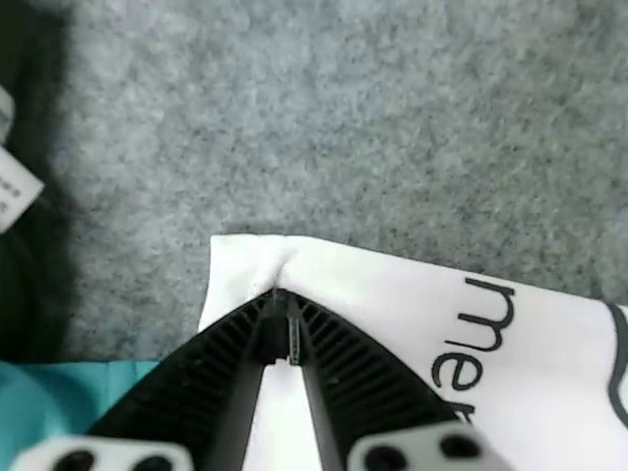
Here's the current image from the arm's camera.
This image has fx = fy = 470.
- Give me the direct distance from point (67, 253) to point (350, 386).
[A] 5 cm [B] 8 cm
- B
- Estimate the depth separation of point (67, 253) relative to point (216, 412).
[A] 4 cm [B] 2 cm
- A
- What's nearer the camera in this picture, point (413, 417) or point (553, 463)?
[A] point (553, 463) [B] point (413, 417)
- B
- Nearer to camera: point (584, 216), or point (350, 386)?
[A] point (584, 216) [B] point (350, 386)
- B
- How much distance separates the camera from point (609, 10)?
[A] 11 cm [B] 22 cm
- A
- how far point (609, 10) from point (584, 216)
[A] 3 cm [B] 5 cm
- B
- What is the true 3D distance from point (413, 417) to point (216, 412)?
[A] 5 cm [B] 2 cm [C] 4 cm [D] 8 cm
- C
